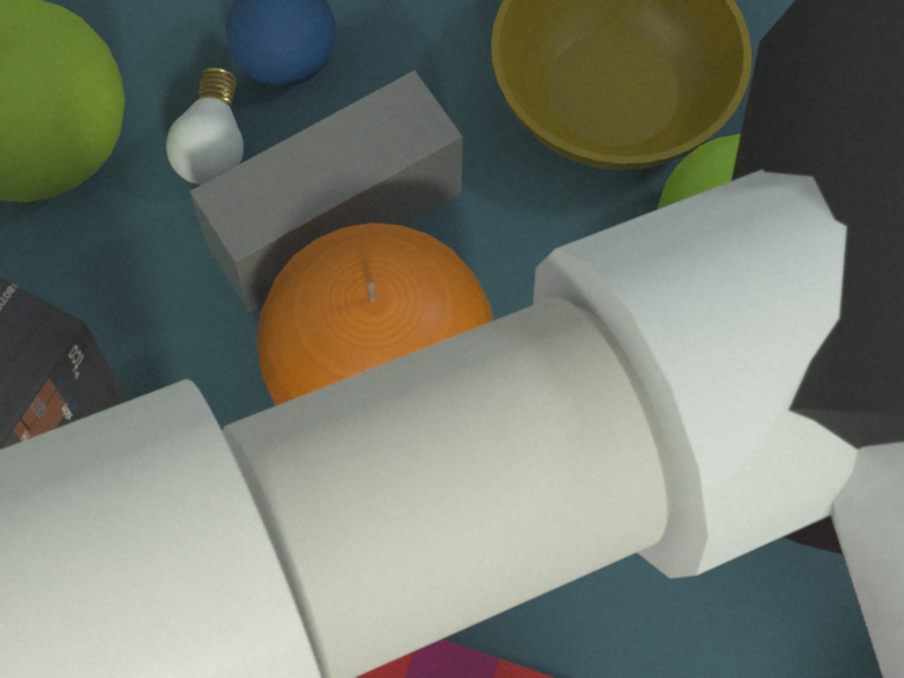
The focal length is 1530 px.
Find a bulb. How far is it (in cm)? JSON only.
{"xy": [207, 131], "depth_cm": 57.3}
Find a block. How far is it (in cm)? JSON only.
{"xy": [331, 183], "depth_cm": 54.6}
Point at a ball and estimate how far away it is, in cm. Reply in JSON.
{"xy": [281, 39], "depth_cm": 57.8}
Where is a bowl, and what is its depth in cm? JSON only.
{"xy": [621, 75], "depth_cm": 61.2}
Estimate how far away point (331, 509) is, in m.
0.240
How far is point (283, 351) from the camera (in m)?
0.504
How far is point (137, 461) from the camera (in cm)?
23.4
